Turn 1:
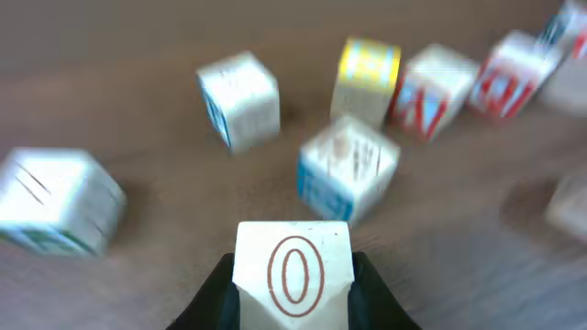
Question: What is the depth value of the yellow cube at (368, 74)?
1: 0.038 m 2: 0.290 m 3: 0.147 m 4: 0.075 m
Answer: 3: 0.147 m

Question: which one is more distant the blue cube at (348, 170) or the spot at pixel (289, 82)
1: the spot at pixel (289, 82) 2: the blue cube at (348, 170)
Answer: 1: the spot at pixel (289, 82)

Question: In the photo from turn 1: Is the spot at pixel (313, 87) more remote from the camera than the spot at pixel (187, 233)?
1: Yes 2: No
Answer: 1: Yes

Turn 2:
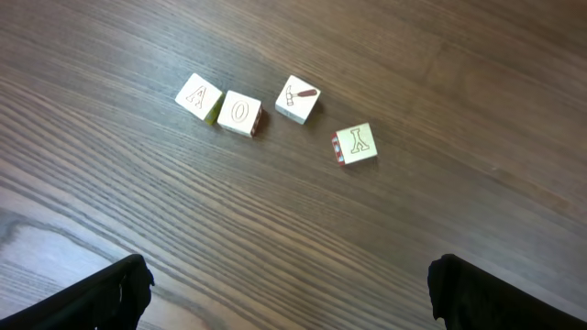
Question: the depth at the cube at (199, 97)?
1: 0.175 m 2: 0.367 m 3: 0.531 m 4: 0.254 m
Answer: 4: 0.254 m

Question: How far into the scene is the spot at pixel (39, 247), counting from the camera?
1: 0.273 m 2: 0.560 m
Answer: 1: 0.273 m

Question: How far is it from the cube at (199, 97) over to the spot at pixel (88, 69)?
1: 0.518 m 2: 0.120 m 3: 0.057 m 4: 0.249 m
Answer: 2: 0.120 m

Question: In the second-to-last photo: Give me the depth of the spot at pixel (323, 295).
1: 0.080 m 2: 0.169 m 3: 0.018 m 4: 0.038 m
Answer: 1: 0.080 m

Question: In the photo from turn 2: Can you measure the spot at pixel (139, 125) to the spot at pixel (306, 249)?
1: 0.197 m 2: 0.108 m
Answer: 1: 0.197 m

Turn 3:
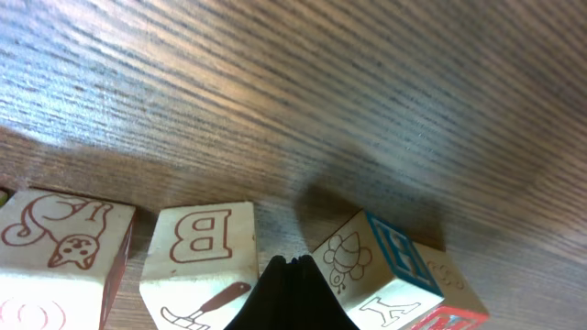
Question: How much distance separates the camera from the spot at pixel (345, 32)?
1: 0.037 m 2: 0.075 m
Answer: 2: 0.075 m

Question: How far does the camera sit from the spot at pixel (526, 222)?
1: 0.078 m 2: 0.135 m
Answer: 2: 0.135 m

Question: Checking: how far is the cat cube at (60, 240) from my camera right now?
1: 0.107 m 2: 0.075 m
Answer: 2: 0.075 m

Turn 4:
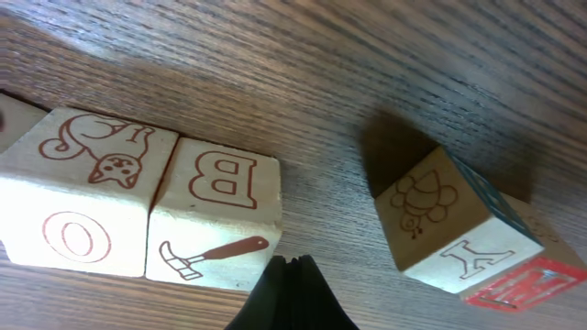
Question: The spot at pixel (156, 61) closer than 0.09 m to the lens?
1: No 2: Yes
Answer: 2: Yes

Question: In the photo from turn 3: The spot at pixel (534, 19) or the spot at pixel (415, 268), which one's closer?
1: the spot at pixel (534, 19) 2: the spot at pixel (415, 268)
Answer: 1: the spot at pixel (534, 19)

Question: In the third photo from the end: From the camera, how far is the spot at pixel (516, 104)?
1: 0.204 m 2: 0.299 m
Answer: 2: 0.299 m

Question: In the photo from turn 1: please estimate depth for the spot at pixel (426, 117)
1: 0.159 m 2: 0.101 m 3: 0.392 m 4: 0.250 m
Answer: 1: 0.159 m

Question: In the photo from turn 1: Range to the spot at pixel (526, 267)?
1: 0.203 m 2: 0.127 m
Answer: 2: 0.127 m

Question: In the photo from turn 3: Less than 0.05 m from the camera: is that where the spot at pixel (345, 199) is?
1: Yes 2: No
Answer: 2: No

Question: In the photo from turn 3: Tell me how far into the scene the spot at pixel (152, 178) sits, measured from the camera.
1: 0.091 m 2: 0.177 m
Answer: 1: 0.091 m

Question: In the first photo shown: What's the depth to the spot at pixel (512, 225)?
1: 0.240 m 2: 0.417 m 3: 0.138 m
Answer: 3: 0.138 m

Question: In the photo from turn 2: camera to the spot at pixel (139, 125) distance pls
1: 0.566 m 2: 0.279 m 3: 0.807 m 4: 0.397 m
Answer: 2: 0.279 m

